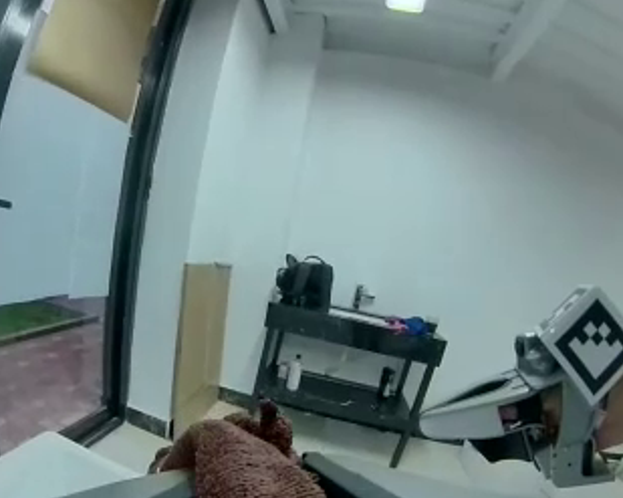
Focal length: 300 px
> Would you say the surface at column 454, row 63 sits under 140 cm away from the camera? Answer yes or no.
No.
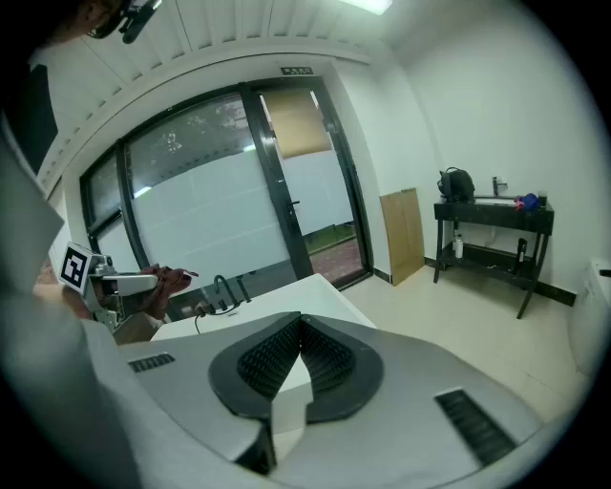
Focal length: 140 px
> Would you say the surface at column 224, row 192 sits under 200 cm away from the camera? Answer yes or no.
Yes.
